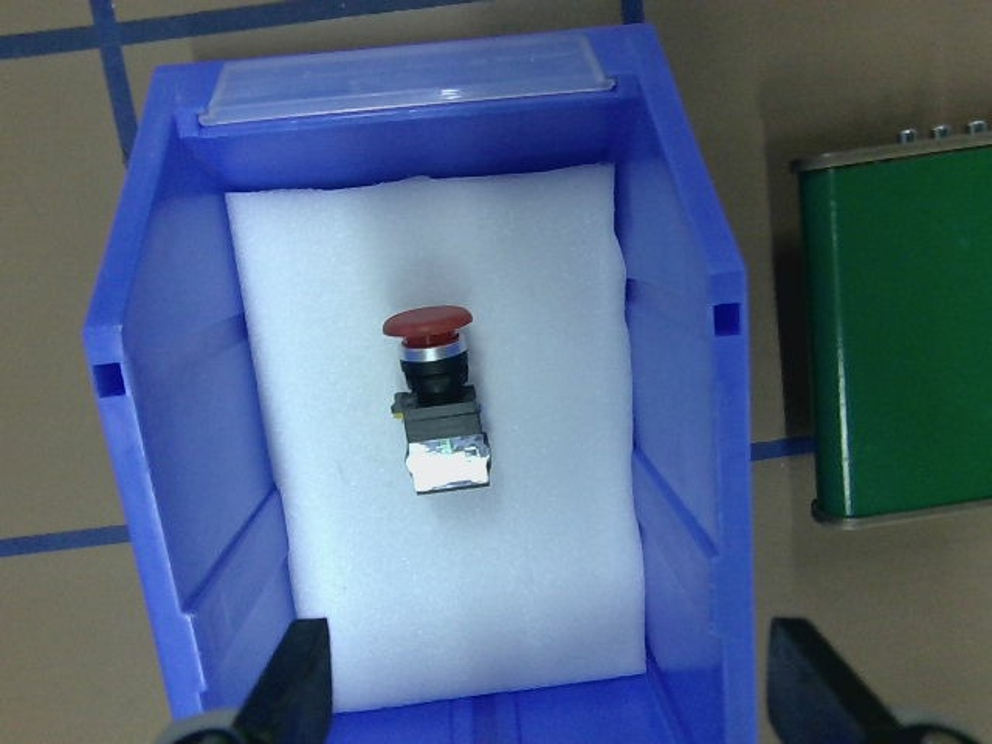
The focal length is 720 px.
The red button at pixel (431, 326) — how long is it? Measure in cm.
3.6 cm
